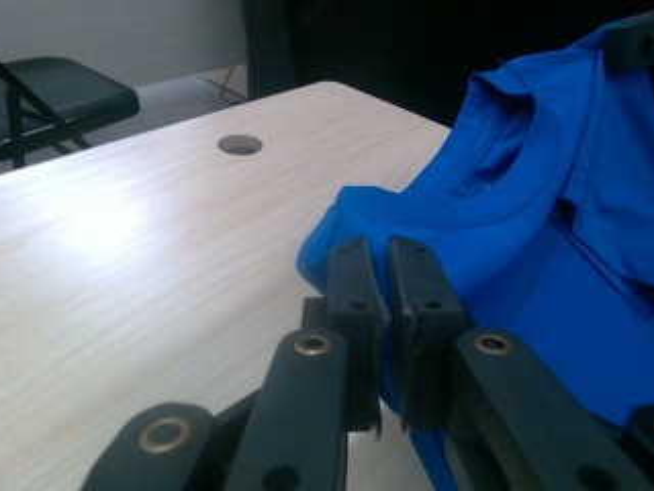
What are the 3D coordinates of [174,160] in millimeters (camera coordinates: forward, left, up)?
(456, 155, 87)

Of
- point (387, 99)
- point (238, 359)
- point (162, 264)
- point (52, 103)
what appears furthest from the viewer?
point (387, 99)

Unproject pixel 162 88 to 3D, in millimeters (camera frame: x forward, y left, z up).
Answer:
(1711, 631, 601)

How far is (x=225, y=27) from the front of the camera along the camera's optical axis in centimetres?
173.7

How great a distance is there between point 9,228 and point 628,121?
436mm

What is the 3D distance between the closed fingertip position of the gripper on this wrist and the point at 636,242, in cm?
18.6

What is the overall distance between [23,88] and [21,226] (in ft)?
2.272

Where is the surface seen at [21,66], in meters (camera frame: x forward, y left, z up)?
(1.142, 0.782, 0.458)

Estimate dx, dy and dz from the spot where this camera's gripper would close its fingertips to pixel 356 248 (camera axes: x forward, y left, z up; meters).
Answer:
(0.001, 0.004, 0.007)

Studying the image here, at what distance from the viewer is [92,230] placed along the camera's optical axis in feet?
1.186

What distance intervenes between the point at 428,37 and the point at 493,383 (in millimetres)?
1288

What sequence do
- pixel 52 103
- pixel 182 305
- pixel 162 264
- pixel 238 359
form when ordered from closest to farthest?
pixel 238 359 < pixel 182 305 < pixel 162 264 < pixel 52 103

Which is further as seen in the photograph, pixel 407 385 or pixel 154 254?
pixel 154 254

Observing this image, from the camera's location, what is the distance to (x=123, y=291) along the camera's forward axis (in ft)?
1.033

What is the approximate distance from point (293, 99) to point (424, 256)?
55.6cm

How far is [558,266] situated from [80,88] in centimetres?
119.4

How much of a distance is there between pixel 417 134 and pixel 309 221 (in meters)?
0.247

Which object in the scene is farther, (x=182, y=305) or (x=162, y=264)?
(x=162, y=264)

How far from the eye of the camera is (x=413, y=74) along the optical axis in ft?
4.135

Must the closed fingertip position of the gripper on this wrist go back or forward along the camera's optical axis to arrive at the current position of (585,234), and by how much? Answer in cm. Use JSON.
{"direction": "forward", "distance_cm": 10.5}

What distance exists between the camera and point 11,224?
357 millimetres

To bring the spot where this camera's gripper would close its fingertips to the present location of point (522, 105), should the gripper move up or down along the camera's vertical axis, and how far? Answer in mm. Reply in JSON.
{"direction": "up", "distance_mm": 81}

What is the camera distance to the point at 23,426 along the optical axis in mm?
236

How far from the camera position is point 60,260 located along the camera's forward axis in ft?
1.087

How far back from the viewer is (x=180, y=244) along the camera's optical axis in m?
0.359

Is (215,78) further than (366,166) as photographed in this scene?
Yes

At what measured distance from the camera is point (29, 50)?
4.223 ft
